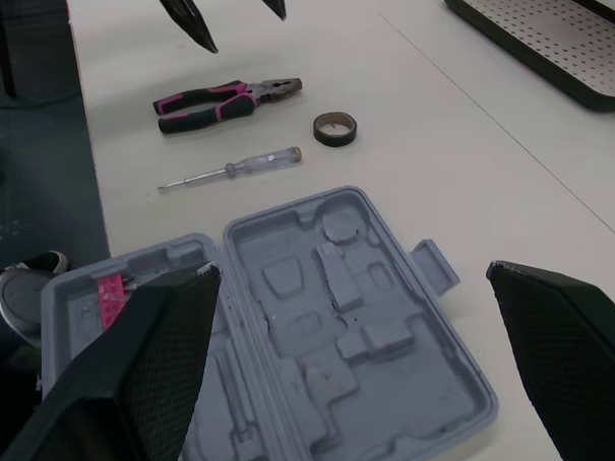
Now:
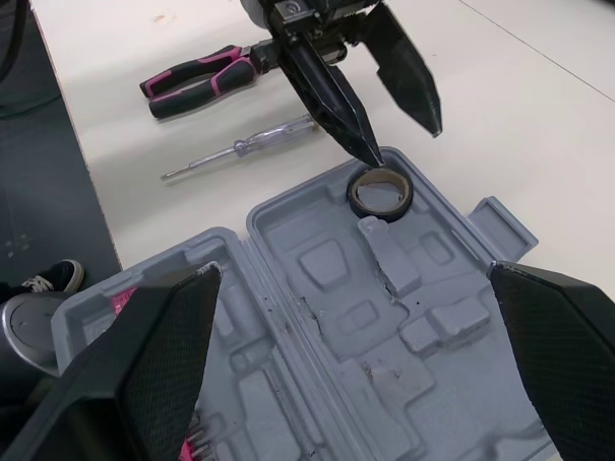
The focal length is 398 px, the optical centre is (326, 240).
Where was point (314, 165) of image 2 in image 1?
[291, 193]
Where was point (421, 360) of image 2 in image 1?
[349, 367]
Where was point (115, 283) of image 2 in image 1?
[102, 267]
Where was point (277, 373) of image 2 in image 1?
[226, 361]
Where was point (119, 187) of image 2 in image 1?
[119, 188]
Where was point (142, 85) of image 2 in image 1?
[155, 104]
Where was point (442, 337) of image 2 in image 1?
[370, 349]
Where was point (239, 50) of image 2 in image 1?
[244, 86]
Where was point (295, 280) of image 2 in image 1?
[256, 287]
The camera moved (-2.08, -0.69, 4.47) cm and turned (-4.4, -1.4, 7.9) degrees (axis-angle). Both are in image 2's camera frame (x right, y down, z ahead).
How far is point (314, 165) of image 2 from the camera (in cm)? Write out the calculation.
In image 1: (291, 193)
Lens distortion: small
Without the rotation = (291, 193) rotated by (4.4, 1.4, -7.9) degrees = (292, 167)
Parallax in x = 292 - 314 = -22 px
Pixels from centre = 292 - 326 = -34 px
Depth = (focal length · move right - pixels from centre · move ahead) / parallax = (398 · (-2.08) - (-34) · 4.47) / (-22) = (-827.84 - (-151.98)) / (-22) = -675.86 / (-22) = 30.7 cm
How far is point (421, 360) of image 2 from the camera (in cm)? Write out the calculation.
In image 1: (349, 367)
Lens distortion: small
Without the rotation = (349, 367) rotated by (4.4, 1.4, -7.9) degrees = (373, 329)
Parallax in x = 373 - 421 = -48 px
Pixels from centre = 373 - 326 = 47 px
Depth = (focal length · move right - pixels from centre · move ahead) / parallax = (398 · (-2.08) - 47 · 4.47) / (-48) = (-827.84 - 210.09) / (-48) = -1037.93 / (-48) = 21.6 cm
